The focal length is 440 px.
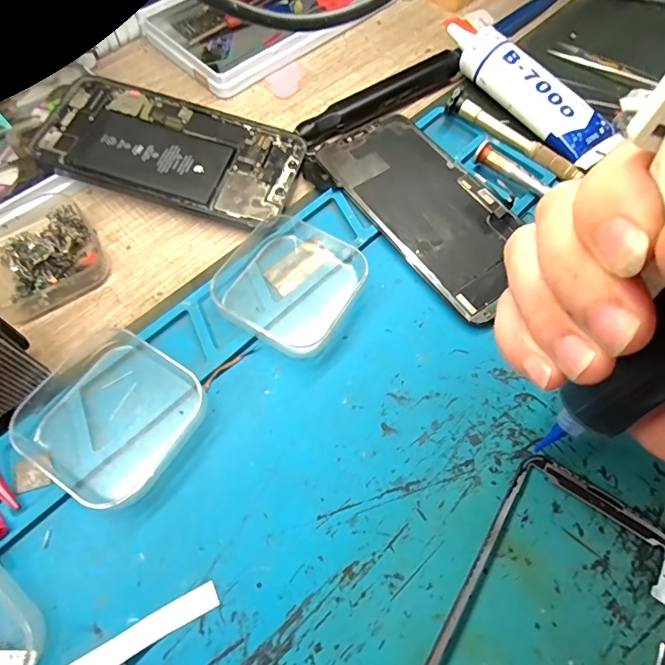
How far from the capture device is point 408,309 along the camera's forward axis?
22.4 centimetres

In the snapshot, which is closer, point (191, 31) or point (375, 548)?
point (375, 548)

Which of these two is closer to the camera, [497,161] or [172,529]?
[172,529]

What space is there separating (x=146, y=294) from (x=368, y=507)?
0.505 ft

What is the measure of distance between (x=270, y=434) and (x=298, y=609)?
6.8 cm

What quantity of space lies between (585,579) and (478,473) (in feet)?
0.175

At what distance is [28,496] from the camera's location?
180 mm

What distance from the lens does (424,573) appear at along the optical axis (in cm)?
17.2

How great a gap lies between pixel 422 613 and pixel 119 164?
0.264 meters

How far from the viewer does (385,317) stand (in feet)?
0.729

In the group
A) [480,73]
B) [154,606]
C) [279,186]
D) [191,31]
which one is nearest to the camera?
[154,606]

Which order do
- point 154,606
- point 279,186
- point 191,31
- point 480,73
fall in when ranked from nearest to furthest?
point 154,606, point 279,186, point 480,73, point 191,31

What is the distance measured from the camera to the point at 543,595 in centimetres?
16.9

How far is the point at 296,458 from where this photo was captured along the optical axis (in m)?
0.191

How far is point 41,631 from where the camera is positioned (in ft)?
0.521

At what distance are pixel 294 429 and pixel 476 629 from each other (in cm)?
10.2

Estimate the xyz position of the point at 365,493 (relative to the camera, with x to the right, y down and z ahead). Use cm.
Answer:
(1.4, 6.8, 18.5)

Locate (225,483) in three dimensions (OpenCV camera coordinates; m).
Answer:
(-0.045, 0.064, 0.186)

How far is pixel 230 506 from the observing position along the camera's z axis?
0.596 feet

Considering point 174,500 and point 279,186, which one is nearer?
point 174,500

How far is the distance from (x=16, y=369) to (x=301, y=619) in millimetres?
154

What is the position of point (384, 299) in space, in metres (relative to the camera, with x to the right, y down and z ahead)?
(0.026, -0.017, 0.226)

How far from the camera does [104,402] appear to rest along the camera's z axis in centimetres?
19.8
